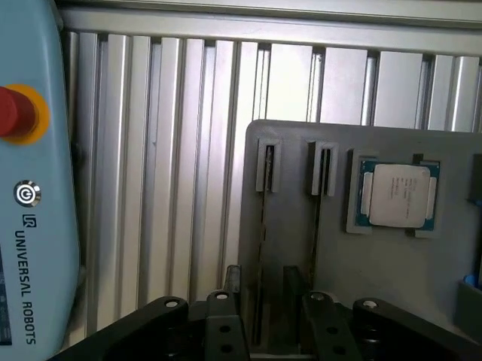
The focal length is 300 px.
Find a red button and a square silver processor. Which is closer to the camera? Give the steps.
Red button: pixel (17, 110), depth ≈ 16.6 cm
Square silver processor: pixel (401, 186), depth ≈ 19.8 cm
Depths: 16.6 < 19.8
Answer: red button
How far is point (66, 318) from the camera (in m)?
0.20
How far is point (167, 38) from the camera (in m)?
0.22
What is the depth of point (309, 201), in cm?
21.3
